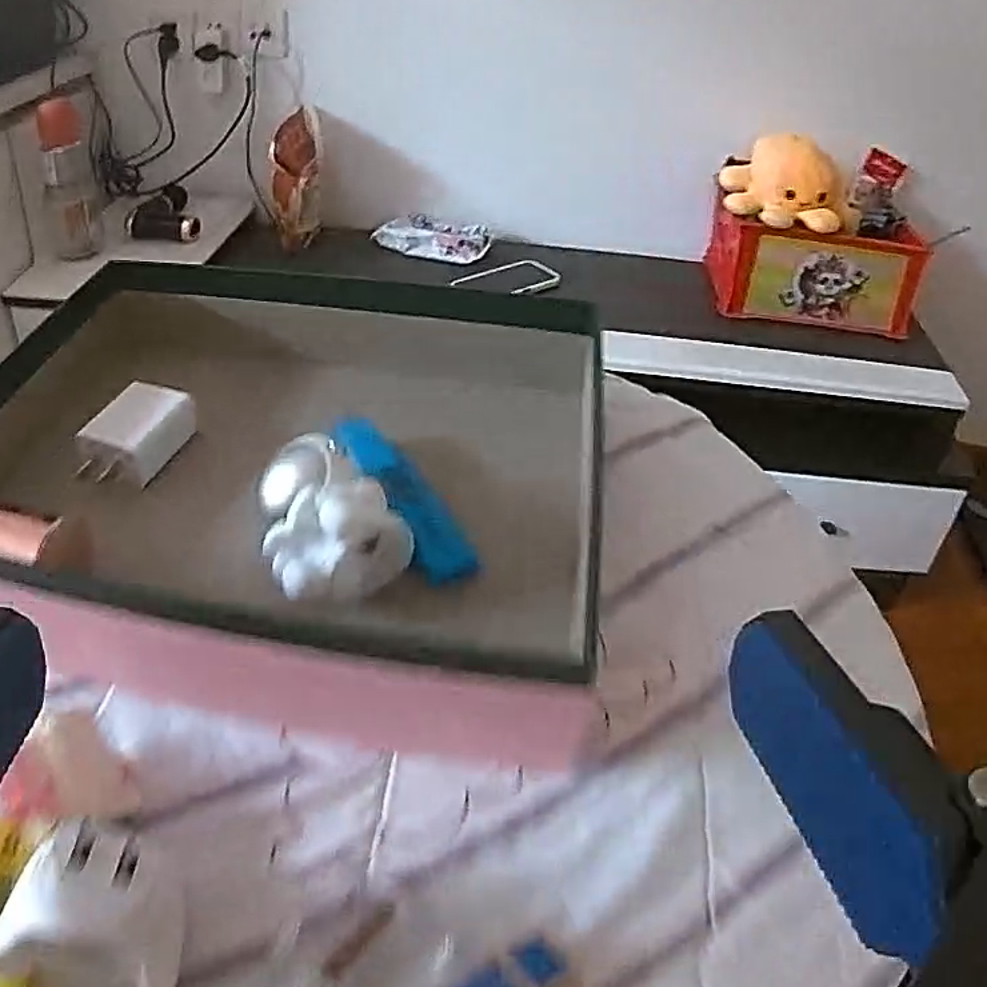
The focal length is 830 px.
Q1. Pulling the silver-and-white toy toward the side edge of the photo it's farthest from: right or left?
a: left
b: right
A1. b

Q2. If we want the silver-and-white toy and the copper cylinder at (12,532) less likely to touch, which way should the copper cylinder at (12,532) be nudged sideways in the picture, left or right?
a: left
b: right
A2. a

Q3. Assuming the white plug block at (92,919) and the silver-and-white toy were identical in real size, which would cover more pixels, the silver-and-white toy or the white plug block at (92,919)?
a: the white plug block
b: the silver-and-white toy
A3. a

